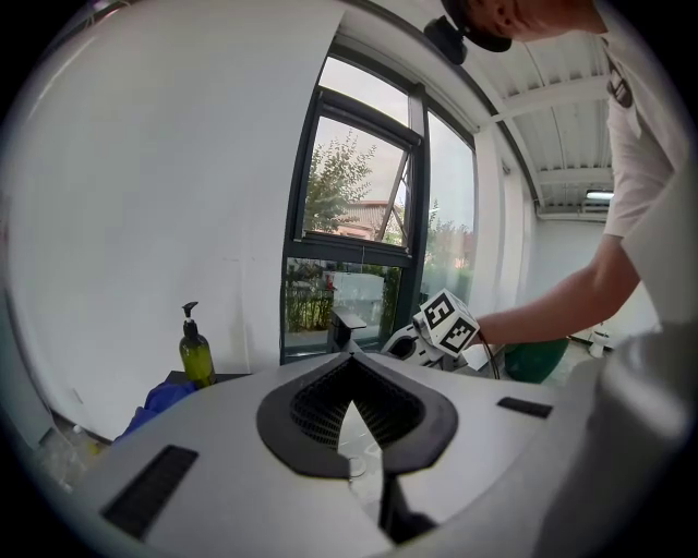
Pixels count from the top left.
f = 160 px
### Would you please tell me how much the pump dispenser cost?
I can't tell its price from the photo.

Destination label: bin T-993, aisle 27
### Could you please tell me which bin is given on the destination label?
The destination label gives bin T-993.

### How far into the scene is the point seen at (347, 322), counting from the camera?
30.0 centimeters.

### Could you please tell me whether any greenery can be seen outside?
Yes, there is.

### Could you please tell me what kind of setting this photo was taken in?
Indoors, in a white-walled room

